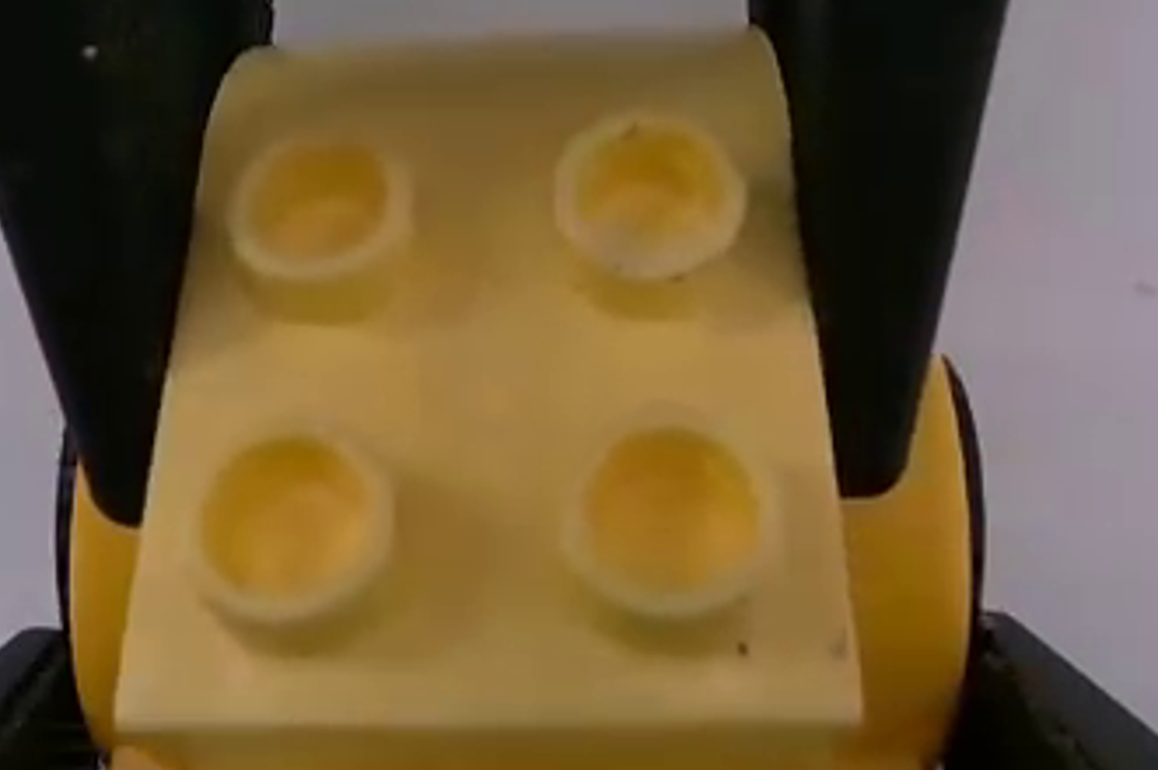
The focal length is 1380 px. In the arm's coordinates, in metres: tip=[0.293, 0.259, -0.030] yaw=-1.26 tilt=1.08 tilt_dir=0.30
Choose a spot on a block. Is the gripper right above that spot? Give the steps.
Block: at (491, 526)
Spot straight below the gripper: (510, 705)
Offset right in the picture: about -0.001 m
Offset up in the picture: about -0.002 m
Picture right, in the arm's axes = (cos(yaw), sin(yaw)) = (cos(-1.26), sin(-1.26)) = (0.306, -0.952)
Picture up, in the arm's axes = (-sin(yaw), cos(yaw)) = (0.952, 0.306)
Move = offset right * picture right + offset up * picture up = -0.001 * (0.306, -0.952) + (-0.002) * (0.952, 0.306) = (-0.002, 0.000) m
New position = tip + move = (0.293, 0.259) + (-0.002, 0.000) = (0.291, 0.259) m
Distance to move = sqrt((-0.002)^2 + 0.000^2) = 0.002 m
Lined up (within 0.02 m)? 0.002 < 0.02, so yes
